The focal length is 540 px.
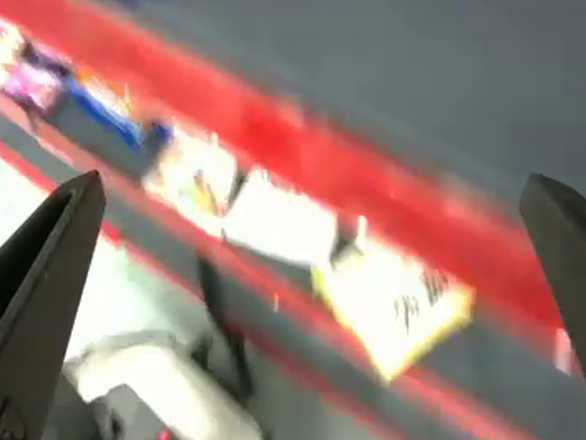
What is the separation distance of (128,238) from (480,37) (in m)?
1.02

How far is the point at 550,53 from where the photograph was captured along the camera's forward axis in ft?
0.70

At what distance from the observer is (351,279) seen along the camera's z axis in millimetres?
595

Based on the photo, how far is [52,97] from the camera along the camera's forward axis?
77.3 cm

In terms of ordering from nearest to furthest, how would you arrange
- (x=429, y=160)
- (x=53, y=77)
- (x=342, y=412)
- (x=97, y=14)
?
1. (x=429, y=160)
2. (x=97, y=14)
3. (x=53, y=77)
4. (x=342, y=412)

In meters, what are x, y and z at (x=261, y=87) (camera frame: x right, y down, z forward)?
(-0.014, -0.055, 0.224)

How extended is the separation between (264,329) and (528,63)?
876 mm

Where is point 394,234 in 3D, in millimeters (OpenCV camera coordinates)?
(40, 6, 222)

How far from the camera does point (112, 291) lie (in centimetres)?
119.3

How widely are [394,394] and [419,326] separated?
1.406 ft

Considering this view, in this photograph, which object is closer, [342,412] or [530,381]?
[530,381]

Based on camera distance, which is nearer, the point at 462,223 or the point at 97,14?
the point at 462,223

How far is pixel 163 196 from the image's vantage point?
69.0cm

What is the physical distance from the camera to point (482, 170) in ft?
0.64

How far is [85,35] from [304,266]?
1.330ft

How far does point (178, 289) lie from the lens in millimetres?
1168

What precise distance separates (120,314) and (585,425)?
917mm

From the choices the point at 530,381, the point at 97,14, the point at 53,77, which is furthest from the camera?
the point at 53,77

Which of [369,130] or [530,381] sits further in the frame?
[530,381]

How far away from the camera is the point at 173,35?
0.24m

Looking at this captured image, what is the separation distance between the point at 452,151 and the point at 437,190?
15 mm

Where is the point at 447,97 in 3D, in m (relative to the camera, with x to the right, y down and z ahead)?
(0.058, -0.047, 0.208)

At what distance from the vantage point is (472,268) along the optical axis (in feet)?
0.69
